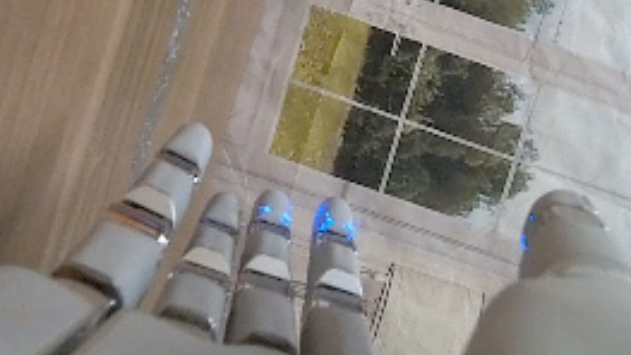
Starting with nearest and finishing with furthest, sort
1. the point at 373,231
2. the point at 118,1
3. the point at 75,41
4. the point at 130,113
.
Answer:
the point at 75,41 → the point at 118,1 → the point at 130,113 → the point at 373,231

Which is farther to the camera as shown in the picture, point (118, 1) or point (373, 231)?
point (373, 231)

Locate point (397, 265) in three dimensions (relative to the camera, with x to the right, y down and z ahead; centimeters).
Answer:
(8.7, 8.8, 56.4)

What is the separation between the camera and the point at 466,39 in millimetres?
574

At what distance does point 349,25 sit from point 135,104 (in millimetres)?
342

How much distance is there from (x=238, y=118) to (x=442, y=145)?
217 millimetres

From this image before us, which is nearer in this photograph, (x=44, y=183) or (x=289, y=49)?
(x=44, y=183)

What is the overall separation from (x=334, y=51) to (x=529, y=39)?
20.6 centimetres

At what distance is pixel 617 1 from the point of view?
1.893ft

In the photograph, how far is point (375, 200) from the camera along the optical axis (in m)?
0.57

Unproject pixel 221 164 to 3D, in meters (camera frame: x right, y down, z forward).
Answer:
(-0.098, -0.011, 0.561)

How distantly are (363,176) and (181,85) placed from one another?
0.27 metres

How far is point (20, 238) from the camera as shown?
193 millimetres

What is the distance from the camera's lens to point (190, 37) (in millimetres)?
334

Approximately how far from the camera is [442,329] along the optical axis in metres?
0.56

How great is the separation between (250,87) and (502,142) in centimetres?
27.3

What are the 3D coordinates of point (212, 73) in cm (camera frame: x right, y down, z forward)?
(-8.0, -7.3, 41.9)

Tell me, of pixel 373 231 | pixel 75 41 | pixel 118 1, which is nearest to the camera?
pixel 75 41

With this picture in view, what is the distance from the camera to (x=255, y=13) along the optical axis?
52.5 centimetres

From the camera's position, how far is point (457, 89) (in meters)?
0.57

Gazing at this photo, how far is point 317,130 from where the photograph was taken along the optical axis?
1.861 ft

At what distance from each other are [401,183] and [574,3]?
0.828ft

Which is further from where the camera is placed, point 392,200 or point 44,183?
point 392,200
